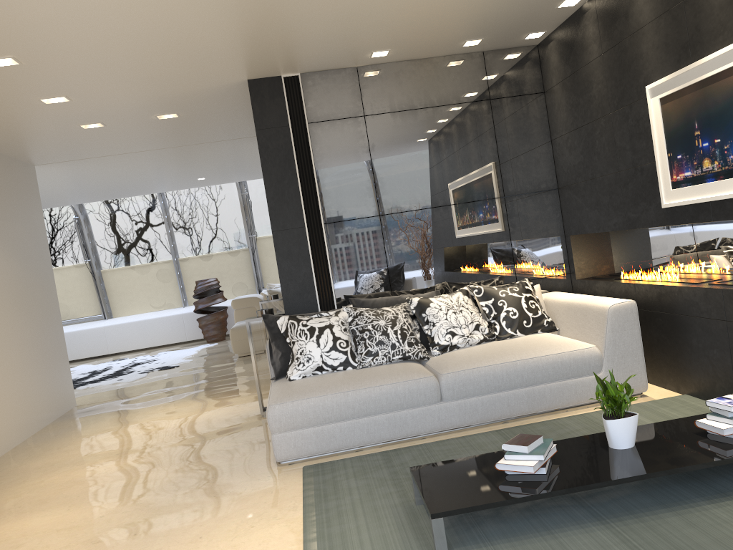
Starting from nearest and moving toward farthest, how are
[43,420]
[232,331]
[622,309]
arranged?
[622,309]
[43,420]
[232,331]

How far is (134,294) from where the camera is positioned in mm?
13040

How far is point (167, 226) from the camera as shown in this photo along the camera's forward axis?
12.5 meters

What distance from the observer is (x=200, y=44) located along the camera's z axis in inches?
174

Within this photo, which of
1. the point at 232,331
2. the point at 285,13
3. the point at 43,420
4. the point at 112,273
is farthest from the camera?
the point at 112,273

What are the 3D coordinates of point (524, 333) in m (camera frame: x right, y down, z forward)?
(1.24, 0.46, 4.97)

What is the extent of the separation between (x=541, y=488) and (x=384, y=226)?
3219mm

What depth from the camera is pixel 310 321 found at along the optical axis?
4813 millimetres

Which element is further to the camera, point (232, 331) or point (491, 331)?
point (232, 331)

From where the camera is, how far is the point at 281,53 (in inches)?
192

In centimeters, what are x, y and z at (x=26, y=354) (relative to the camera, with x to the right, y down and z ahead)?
(-347, 82, 649)

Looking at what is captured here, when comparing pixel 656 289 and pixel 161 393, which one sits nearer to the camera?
pixel 656 289

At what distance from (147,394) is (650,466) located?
6234mm

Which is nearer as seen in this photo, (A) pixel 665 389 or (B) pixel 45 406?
(A) pixel 665 389

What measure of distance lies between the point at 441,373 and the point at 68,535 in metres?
2.42

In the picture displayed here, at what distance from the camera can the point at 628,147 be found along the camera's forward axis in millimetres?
4518

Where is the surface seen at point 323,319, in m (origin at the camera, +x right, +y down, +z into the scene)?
(-0.33, 0.34, 4.82)

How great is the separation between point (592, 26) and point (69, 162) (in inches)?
237

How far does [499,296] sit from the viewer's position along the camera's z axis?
5.09 m

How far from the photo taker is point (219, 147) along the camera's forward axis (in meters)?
8.13

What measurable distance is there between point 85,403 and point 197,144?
11.2ft

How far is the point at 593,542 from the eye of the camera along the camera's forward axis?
2548 millimetres

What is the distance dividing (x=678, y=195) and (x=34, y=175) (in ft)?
22.5
